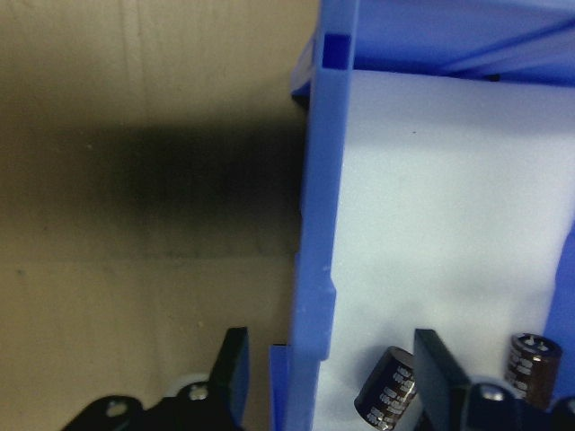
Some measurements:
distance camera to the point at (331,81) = 13.0 cm
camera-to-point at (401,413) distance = 27.3 cm
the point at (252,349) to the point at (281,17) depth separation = 4.8 cm
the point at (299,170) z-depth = 27.1 cm
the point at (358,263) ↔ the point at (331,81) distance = 17.4 cm
